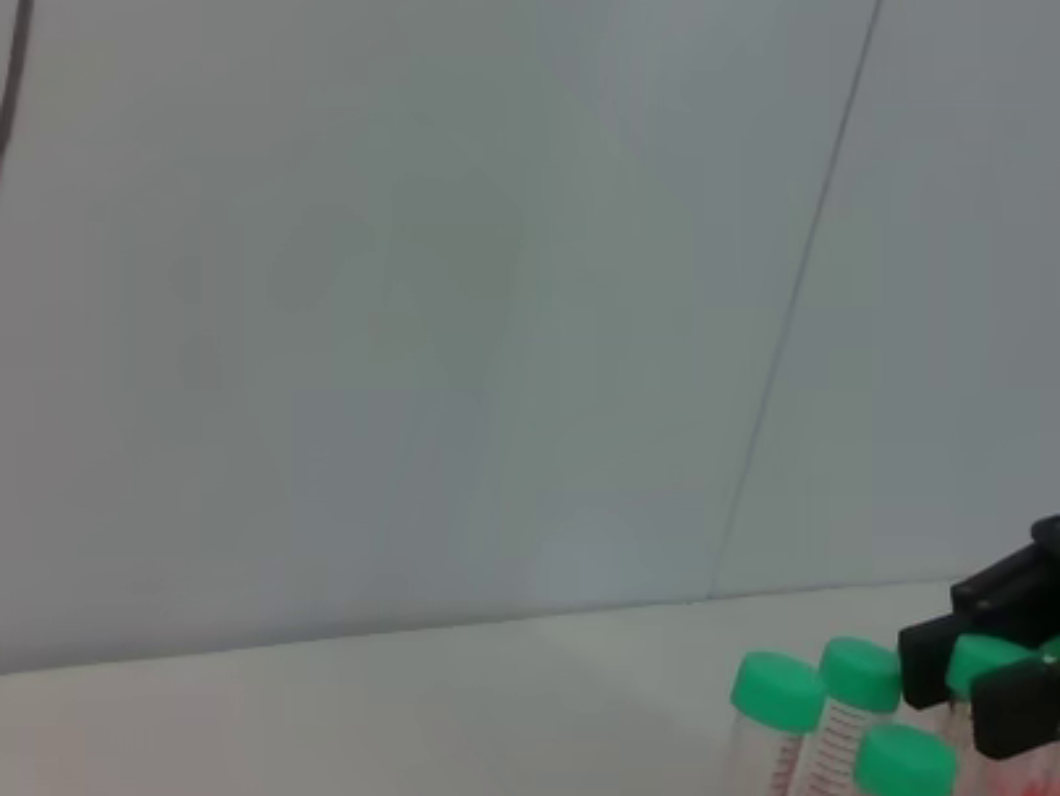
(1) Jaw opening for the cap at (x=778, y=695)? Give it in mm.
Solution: ~21 mm.
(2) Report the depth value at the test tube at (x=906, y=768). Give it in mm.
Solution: ~352 mm.
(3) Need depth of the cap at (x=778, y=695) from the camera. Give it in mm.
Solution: ~373 mm.
